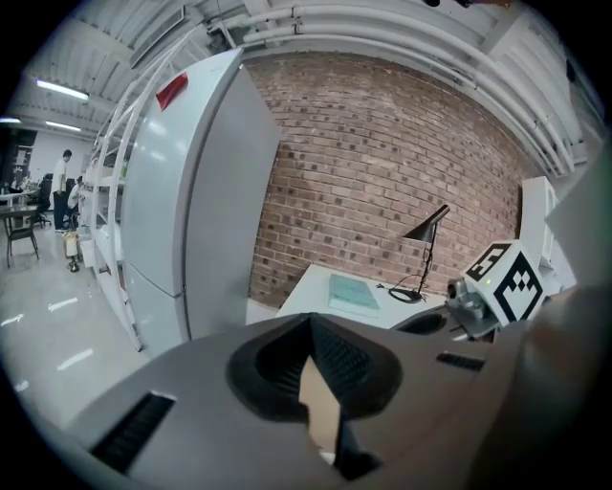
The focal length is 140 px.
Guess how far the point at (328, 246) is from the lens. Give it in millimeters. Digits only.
844

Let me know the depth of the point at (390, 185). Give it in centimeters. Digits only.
74.4

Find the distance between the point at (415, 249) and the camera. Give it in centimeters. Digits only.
75.9

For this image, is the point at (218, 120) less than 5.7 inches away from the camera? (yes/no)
No.

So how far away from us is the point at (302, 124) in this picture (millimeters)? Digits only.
777

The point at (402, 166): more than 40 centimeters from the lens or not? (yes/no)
Yes.

